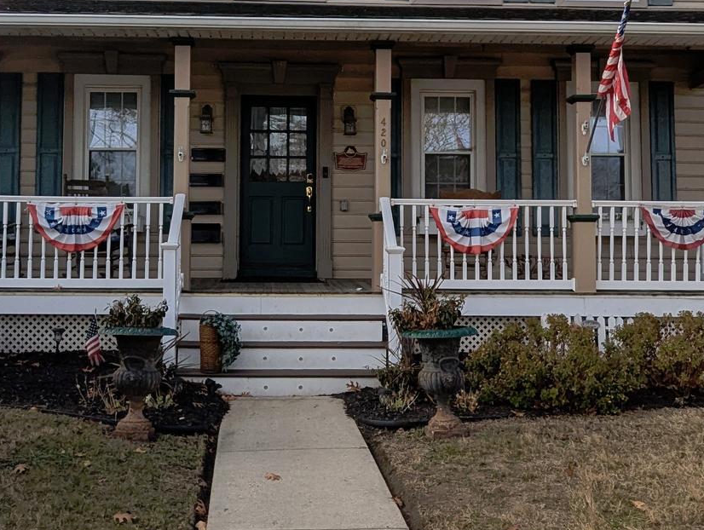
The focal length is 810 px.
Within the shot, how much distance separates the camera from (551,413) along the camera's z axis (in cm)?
722

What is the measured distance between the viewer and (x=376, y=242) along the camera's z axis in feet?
30.2

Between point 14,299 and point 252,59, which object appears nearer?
point 14,299

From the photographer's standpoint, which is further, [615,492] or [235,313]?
[235,313]

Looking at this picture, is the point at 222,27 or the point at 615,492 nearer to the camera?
the point at 615,492

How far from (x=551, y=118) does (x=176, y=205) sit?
505 cm

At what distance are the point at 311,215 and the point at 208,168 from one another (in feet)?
4.59

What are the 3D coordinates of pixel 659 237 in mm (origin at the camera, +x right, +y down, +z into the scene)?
(3161, -325, 8628)

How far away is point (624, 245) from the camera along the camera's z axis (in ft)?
29.0

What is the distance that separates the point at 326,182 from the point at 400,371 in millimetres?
3498

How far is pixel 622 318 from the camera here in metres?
8.73

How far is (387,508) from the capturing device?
197 inches

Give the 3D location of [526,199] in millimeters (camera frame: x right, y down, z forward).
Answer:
(2030, -804, 9668)

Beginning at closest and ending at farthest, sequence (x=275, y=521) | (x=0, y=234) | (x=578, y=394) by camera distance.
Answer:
1. (x=275, y=521)
2. (x=578, y=394)
3. (x=0, y=234)

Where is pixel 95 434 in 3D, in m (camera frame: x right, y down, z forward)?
(-1.90, 1.22, 6.00)

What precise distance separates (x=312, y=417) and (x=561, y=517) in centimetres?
271

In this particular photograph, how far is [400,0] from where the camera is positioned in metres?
9.89

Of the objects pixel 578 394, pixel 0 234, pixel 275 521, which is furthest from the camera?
pixel 0 234

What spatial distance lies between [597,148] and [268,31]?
4604 millimetres

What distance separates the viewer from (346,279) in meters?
10.1

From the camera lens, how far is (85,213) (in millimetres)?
7908

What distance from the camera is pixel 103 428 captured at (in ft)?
20.3

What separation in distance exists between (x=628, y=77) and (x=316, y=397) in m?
5.94
